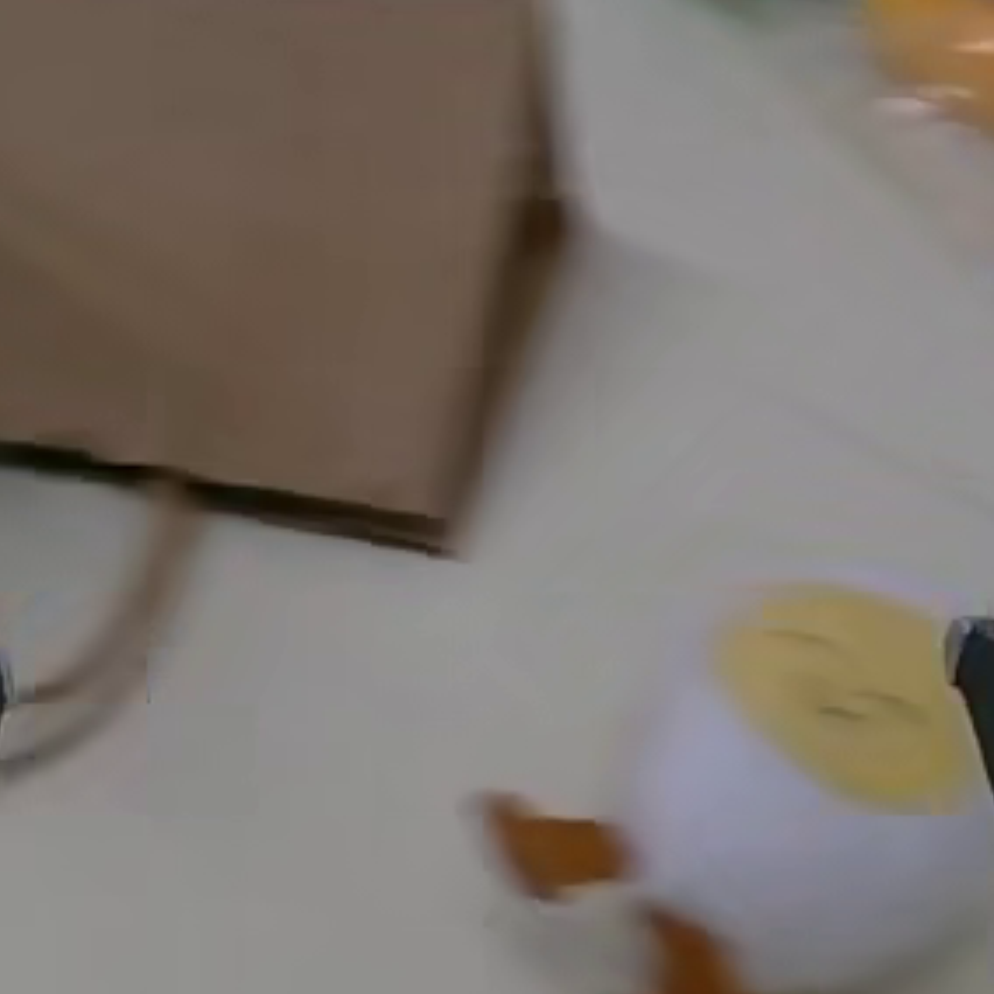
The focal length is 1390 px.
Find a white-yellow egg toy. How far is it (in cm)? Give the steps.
Location: (803, 834)
Edge pixels: (658, 704), (862, 984)
Size in the image = sqrt((862 - 658)^2 + (984 - 704)^2) = 346 px
True size ≈ 5.3 cm
Depth = focal length * true size / size in the image = 1390 * 5.3 / 346 = 21.3 cm
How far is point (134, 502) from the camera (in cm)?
32.5
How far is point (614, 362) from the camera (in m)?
0.36
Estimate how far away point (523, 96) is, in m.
0.34
